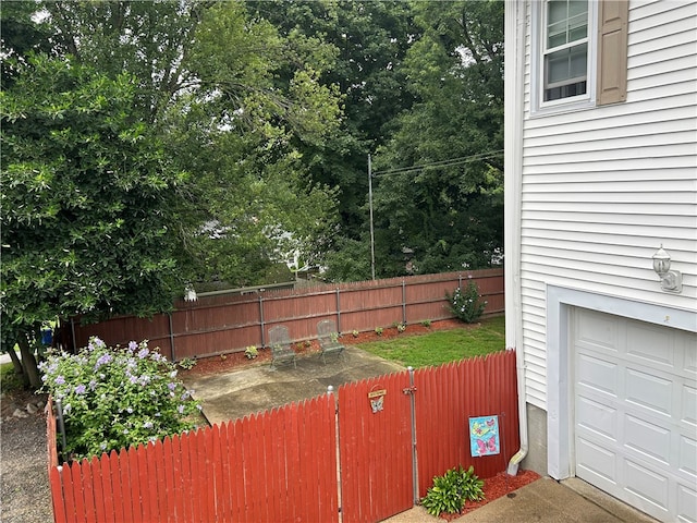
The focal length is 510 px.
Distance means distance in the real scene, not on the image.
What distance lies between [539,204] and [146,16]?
10.6 metres

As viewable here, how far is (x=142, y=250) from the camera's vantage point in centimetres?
915

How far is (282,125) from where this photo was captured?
1684 cm

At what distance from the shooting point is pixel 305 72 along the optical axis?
47.7ft

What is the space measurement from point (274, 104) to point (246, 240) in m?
4.26

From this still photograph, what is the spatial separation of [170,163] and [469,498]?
765cm

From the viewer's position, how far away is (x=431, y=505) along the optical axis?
5891mm

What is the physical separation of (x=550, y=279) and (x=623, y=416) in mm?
1710

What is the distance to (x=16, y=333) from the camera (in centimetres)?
813

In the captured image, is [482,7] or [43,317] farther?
[482,7]

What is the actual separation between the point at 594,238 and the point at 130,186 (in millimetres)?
7097

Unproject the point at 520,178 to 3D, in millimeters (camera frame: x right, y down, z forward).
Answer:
(2186, -1062, 6445)

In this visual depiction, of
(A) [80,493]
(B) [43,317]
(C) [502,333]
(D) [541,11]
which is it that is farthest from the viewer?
(C) [502,333]

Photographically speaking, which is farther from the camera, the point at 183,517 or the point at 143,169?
the point at 143,169

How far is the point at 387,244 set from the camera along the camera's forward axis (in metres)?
21.7

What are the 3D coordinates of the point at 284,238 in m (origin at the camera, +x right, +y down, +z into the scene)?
(-1.98, -0.73, 15.72)

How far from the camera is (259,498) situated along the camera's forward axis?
5047 millimetres

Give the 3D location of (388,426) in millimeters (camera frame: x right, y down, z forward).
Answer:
(458, 1901, 5828)

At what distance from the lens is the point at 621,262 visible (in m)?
5.25

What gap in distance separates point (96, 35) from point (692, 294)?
12.0m

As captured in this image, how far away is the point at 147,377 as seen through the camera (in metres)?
5.34

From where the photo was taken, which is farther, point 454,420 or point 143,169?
point 143,169

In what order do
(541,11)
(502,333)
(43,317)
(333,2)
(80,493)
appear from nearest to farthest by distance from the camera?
(80,493), (541,11), (43,317), (502,333), (333,2)
